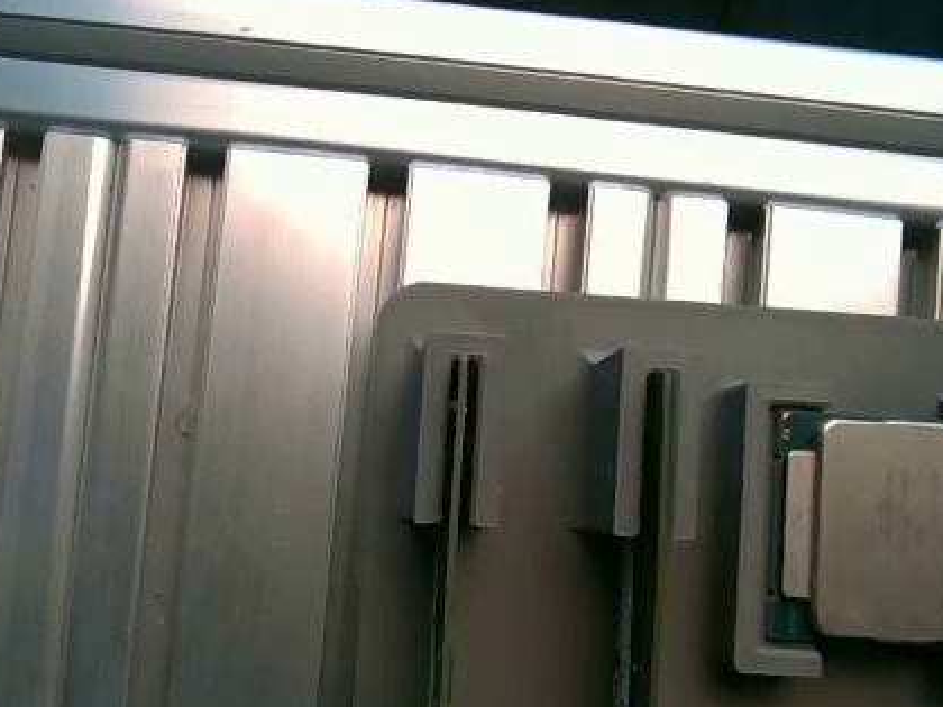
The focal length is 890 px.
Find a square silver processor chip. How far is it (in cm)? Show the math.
Pixel: (908, 490)
Edges: (906, 641), (914, 424)
Size in pixels = sqrt((914 - 906)**2 + (641 - 424)**2) = 217 px
Physical size ~ 4.2 cm
Distance from the camera = focal length * physical size / size in pixels = 890 * 4.2 / 217 = 17.2 cm
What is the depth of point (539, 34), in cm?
19.5
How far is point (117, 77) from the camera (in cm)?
19.3
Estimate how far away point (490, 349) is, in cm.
16.4
